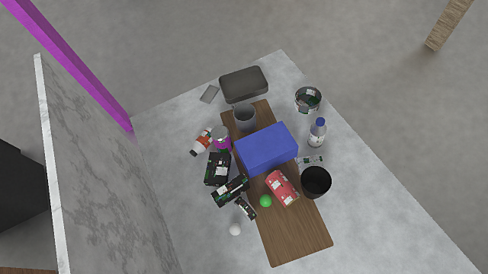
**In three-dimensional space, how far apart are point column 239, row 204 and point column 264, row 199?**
around 92 millimeters

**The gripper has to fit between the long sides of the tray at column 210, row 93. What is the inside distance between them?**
around 47 millimeters

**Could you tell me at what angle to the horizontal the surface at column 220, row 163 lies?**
around 0°

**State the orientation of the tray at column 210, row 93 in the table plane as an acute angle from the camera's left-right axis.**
around 63°

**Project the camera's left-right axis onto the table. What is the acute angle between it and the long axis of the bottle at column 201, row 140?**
around 54°

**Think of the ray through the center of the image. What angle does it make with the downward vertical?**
around 30°

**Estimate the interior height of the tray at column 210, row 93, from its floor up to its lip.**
around 9 millimeters

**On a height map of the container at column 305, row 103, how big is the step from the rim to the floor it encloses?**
around 50 millimeters

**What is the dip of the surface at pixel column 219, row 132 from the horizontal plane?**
around 0°

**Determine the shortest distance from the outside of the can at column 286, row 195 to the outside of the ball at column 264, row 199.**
around 15 millimeters

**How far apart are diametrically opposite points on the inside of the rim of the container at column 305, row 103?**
around 102 millimeters

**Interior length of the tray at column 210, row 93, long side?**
around 87 millimeters

